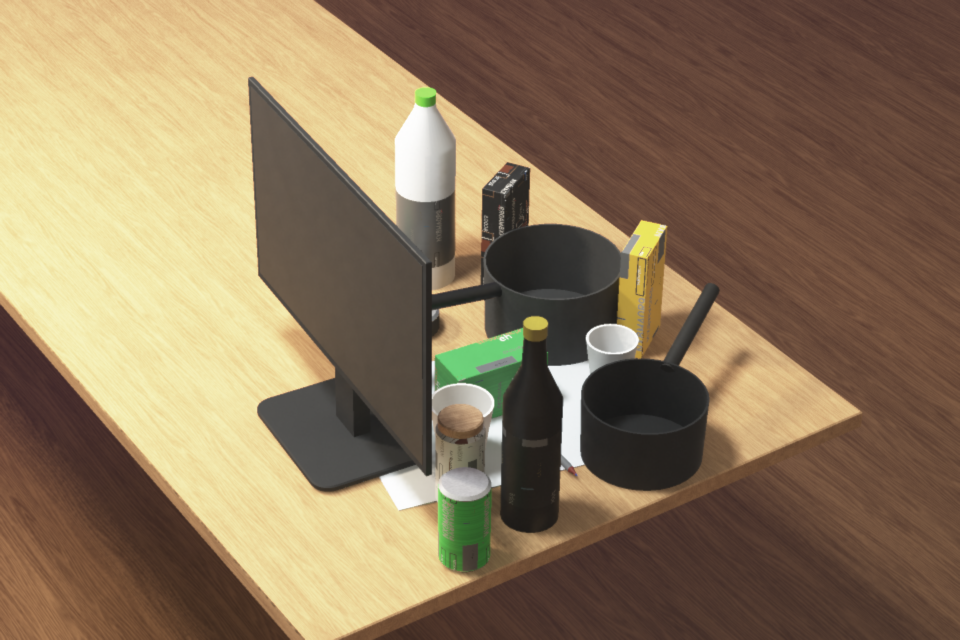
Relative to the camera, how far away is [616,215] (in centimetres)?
468.1

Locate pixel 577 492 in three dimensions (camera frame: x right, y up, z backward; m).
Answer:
(0.128, -0.227, -2.915)

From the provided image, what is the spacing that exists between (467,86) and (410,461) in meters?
2.313

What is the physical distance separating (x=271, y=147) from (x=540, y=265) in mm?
518

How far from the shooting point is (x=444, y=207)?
323.2 cm

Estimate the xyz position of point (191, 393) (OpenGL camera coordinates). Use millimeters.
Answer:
(-401, -102, -3084)

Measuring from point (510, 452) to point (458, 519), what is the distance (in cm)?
11.7

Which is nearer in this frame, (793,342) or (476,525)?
(476,525)

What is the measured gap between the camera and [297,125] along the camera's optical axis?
9.340 ft

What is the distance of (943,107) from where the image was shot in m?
5.086

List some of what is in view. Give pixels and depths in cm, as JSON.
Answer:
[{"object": "can", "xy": [464, 519], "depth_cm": 272.7}, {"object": "bottle", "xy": [531, 438], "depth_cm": 275.9}]

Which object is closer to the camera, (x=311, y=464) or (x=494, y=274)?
(x=311, y=464)

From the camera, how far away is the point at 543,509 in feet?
9.279

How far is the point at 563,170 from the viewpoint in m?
4.831

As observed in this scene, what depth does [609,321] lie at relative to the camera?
3.151 metres

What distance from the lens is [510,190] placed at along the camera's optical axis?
125.86 inches

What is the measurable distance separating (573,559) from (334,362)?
956 millimetres

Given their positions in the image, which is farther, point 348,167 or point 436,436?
point 348,167
